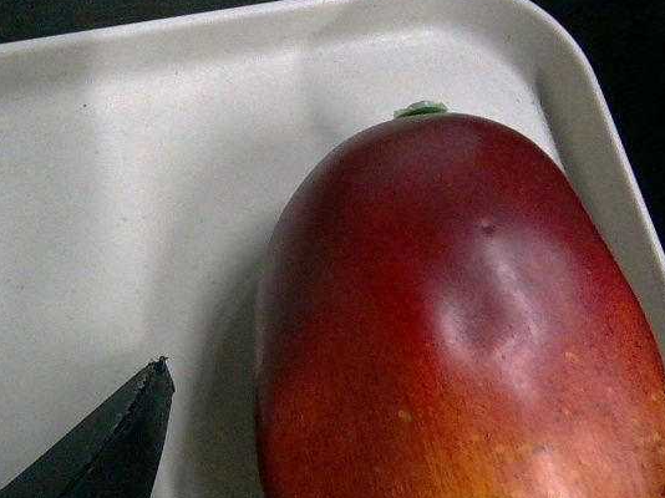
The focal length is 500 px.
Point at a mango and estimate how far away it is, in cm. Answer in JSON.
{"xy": [463, 355], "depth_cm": 6.4}
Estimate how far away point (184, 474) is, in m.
0.097
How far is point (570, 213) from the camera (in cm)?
7.4
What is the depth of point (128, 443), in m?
0.079
